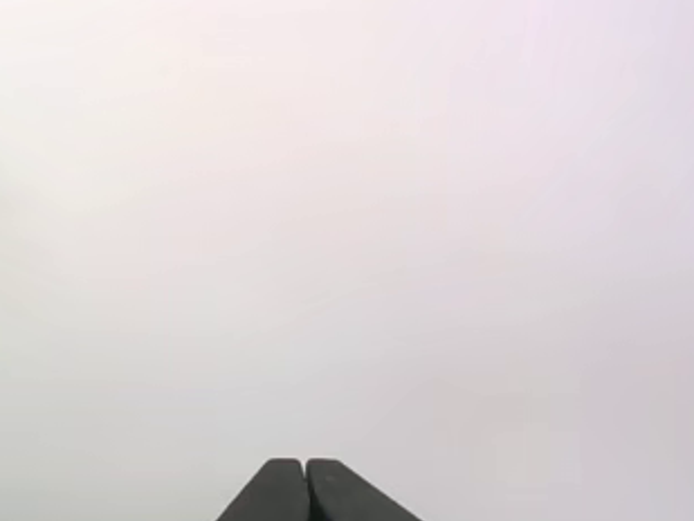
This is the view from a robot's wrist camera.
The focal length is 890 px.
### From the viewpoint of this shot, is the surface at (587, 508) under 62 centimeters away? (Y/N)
N

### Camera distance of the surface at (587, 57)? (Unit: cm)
89.0

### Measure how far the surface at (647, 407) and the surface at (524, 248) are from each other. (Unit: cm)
22.5

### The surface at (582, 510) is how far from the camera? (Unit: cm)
98.5

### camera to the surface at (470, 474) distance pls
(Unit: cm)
96.1

